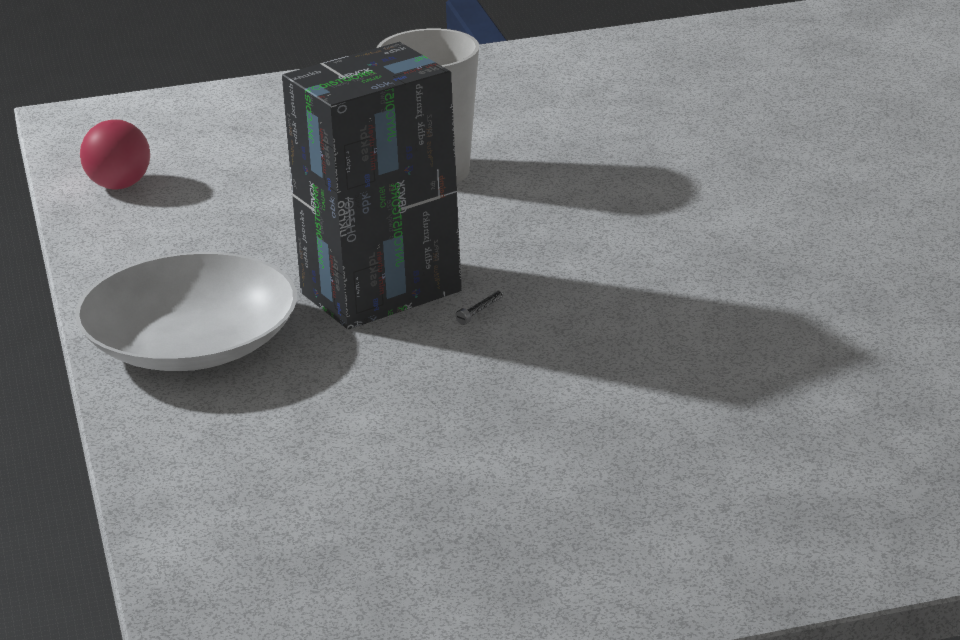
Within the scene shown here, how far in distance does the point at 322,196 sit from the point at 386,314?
0.342 ft

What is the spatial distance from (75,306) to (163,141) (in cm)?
29.1

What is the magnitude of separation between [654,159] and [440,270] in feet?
0.934

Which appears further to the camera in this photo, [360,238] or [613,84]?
[613,84]

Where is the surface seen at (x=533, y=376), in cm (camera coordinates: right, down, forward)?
(3.7, 3.9, 159.2)

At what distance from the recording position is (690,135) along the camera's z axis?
1928mm

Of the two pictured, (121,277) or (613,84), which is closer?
(121,277)

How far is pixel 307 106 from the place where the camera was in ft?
5.263

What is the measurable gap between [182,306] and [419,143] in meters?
0.219

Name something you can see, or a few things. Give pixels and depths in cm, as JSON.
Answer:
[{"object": "bolt", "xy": [467, 313], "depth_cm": 165.4}, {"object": "ball", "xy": [115, 154], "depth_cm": 184.3}]

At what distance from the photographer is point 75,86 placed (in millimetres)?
3900

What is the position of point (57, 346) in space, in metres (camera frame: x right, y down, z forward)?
(-0.572, 0.036, 3.117)

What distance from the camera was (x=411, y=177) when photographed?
5.366ft

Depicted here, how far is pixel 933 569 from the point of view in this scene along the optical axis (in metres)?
1.376

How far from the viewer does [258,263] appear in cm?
168.8

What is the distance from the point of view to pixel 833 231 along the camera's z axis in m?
1.765

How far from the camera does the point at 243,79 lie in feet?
6.790

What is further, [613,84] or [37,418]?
[37,418]
